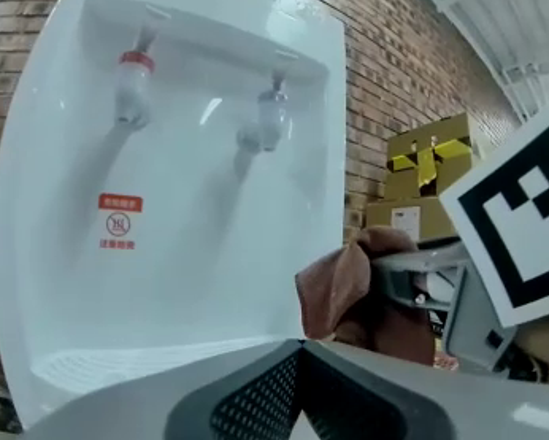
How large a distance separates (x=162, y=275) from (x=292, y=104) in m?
0.210

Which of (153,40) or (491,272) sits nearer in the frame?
(491,272)

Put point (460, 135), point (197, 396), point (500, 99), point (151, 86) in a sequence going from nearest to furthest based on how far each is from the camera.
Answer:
1. point (197, 396)
2. point (151, 86)
3. point (460, 135)
4. point (500, 99)

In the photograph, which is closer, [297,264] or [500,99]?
[297,264]

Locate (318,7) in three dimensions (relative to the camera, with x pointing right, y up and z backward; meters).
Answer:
(0.046, 0.252, -0.225)

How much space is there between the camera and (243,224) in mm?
218

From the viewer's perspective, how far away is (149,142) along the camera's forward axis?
0.608 ft

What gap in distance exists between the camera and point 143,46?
5.34 inches

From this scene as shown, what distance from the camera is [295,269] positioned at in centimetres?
23.3

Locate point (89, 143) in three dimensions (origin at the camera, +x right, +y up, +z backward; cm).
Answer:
(-14.7, 6.0, -16.3)

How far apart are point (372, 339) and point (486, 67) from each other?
312.7 cm

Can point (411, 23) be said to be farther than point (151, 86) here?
Yes

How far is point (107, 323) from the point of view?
0.535 ft

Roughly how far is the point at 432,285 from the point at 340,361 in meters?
0.073

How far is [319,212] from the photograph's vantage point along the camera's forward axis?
0.230 m

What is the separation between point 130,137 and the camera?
0.585ft

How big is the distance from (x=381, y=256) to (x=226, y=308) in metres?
0.140

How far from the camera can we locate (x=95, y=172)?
166 mm

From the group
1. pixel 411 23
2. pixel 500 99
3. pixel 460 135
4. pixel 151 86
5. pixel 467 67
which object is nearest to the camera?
pixel 151 86

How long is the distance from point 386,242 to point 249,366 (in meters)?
0.137

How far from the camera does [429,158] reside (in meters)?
0.589

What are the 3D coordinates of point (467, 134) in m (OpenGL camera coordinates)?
(0.494, 0.227, -0.491)

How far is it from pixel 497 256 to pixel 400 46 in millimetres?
1397
